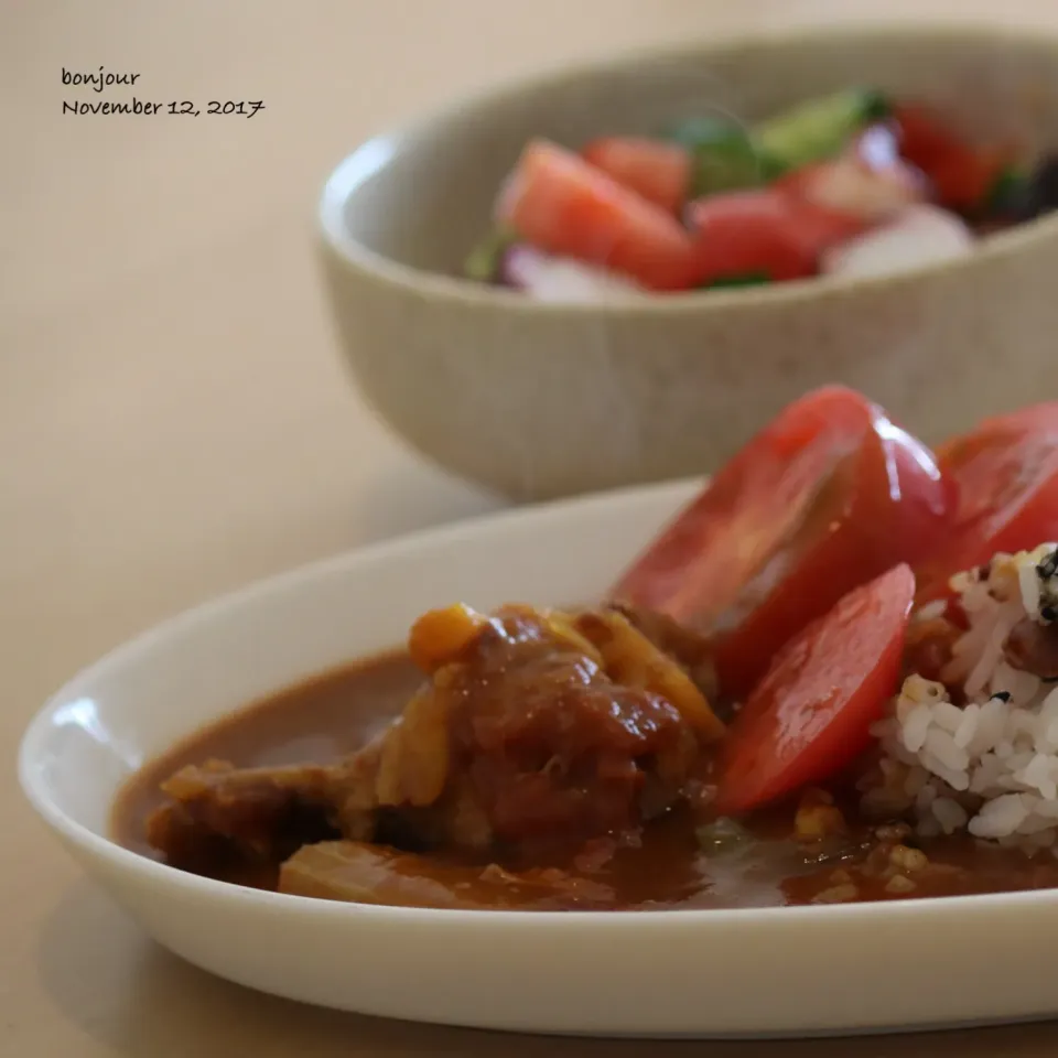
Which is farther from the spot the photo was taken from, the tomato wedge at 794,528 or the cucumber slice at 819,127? cucumber slice
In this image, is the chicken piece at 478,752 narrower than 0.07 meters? yes
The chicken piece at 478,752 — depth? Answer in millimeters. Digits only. 366
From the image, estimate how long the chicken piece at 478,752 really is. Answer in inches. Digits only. 3.2
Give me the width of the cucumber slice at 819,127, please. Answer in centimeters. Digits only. 1.3
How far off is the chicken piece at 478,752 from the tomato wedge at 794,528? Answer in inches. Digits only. 2.5
